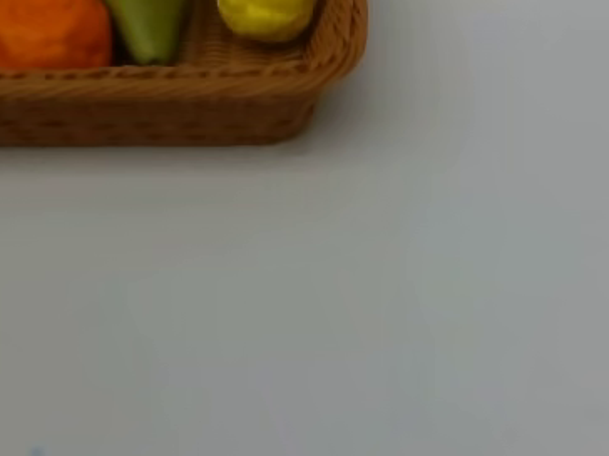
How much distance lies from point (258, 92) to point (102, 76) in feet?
0.256

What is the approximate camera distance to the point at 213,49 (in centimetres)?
60.2

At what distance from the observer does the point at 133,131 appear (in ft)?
1.764

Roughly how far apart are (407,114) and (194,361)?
202mm

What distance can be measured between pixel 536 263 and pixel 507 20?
0.651 ft

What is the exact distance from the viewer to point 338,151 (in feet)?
1.812

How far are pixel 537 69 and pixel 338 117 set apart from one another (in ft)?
0.400

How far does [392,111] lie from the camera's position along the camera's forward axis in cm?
57.4

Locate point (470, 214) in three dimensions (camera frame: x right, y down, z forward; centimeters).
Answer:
(8.4, -0.7, 51.8)

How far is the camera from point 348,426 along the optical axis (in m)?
0.431

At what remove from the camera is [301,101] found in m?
0.513

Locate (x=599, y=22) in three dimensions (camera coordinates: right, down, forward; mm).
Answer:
(177, -124, 627)

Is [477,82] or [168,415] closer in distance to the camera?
[168,415]

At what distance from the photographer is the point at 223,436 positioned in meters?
0.429

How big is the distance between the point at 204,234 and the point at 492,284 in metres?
0.144

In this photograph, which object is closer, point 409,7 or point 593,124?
point 593,124

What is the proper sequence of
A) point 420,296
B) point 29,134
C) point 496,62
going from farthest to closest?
point 496,62
point 29,134
point 420,296

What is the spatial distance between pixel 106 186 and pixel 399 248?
16.0cm

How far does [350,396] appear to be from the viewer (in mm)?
442

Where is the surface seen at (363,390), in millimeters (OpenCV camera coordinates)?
(26, 72, 444)

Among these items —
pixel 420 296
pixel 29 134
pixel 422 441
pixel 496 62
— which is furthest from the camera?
pixel 496 62

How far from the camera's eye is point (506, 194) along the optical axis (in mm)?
527

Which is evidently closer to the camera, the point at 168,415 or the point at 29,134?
the point at 168,415
